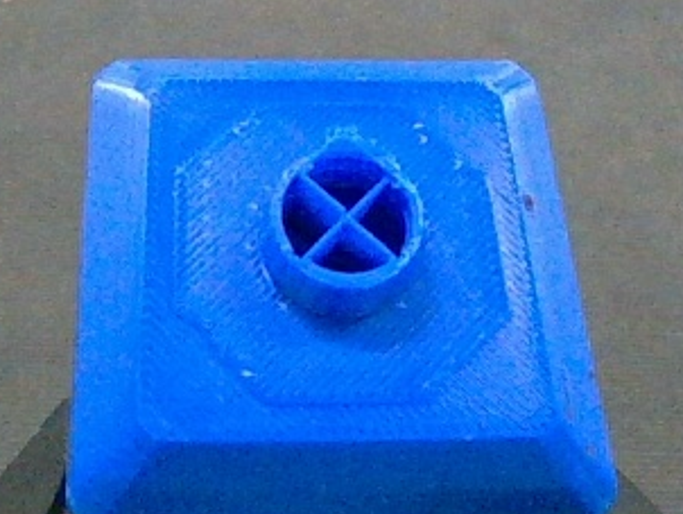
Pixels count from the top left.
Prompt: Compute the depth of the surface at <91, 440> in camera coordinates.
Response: 7.1 cm

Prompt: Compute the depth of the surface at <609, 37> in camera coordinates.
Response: 48.4 cm

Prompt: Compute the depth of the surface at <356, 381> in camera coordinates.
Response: 7.2 cm

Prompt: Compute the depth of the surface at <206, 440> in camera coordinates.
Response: 6.9 cm

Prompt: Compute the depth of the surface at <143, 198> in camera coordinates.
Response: 7.6 cm

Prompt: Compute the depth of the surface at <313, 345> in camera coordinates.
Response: 7.3 cm

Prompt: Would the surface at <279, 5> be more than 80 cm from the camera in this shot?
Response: no

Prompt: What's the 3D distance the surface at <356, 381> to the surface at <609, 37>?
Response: 45.1 cm

